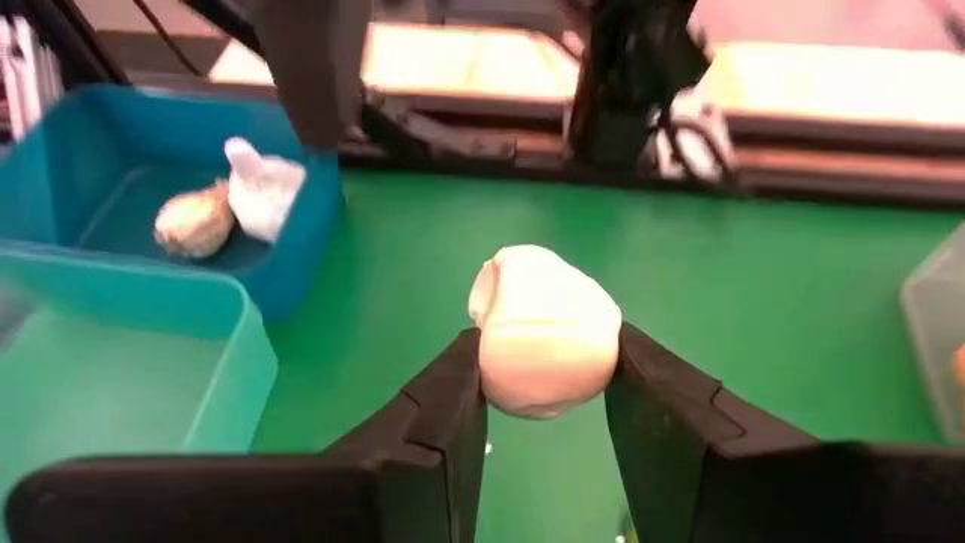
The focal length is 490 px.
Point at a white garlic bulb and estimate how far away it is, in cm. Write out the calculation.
Pixel: (543, 331)
Opposite edges: (481, 331), (618, 331)
Size in the image = 618 - 481 = 137 px
Real size ≈ 2.5 cm
Distance from the camera = focal length × real size / size in the image = 490 × 2.5 / 137 = 8.9 cm
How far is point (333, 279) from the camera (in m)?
0.311
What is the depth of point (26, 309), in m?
0.289
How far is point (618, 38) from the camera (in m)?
0.257
